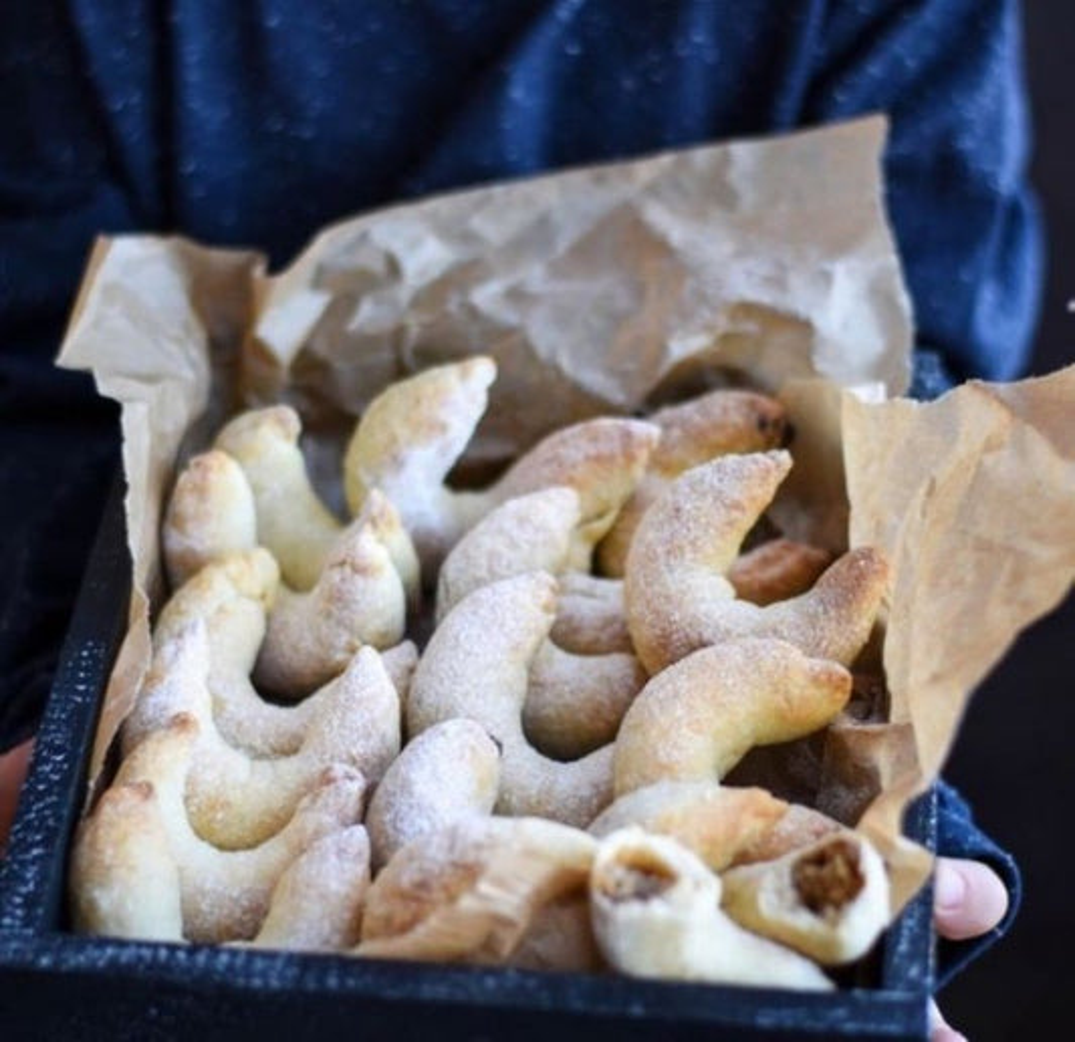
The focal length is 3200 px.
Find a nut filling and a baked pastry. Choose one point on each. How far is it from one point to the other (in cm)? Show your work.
Nut filling: pixel (829, 877), depth ≈ 75.2 cm
Baked pastry: pixel (192, 859), depth ≈ 81.7 cm
Offset in the image plane ≈ 15.7 cm
Depth offset = 81.7 - 75.2 = 6.5 cm
Distance = √(offset in the image plane² + depth offset²) = √(15.7² + 6.5²) = 17.0 cm
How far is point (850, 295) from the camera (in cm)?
100.1
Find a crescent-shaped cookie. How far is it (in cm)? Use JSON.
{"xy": [704, 559], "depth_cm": 88.0}
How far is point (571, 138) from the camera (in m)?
1.08
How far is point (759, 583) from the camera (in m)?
0.90
